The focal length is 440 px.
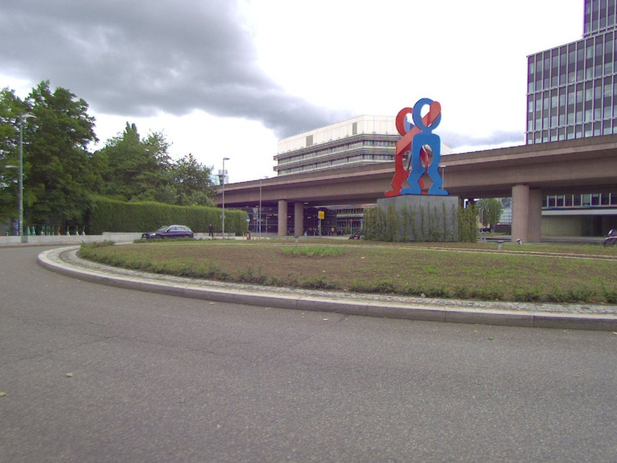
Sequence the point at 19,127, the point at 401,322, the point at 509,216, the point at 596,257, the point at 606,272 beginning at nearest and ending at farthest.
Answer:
the point at 401,322
the point at 606,272
the point at 596,257
the point at 19,127
the point at 509,216

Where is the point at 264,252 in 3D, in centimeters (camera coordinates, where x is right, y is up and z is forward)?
(-143, -66, 1415)

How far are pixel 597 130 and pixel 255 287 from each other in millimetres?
55872

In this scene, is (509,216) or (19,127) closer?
(19,127)

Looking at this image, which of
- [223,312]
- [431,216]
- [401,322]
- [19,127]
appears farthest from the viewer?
[19,127]

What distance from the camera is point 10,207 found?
3699cm

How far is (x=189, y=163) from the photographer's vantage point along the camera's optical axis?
6610cm

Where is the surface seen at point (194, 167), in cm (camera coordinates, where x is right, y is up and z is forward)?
(-1756, 953, 6668)

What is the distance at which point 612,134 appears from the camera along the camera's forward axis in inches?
2030

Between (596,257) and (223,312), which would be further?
(596,257)

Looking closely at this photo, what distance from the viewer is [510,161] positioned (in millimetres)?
62758

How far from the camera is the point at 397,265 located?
1166 cm

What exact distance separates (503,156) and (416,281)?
56635mm

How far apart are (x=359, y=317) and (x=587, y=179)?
2600 inches

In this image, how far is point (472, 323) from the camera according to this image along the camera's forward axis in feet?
22.7

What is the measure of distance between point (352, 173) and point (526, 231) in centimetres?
2835

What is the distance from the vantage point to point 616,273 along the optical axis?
1069 cm

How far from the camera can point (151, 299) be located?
27.5 ft

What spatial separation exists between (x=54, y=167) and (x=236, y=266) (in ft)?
120

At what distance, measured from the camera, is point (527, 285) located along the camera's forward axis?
9271 millimetres

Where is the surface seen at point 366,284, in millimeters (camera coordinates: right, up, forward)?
(1119, -1019, 8899)

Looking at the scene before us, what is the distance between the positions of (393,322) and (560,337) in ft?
7.26

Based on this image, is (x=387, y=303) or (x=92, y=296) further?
(x=92, y=296)
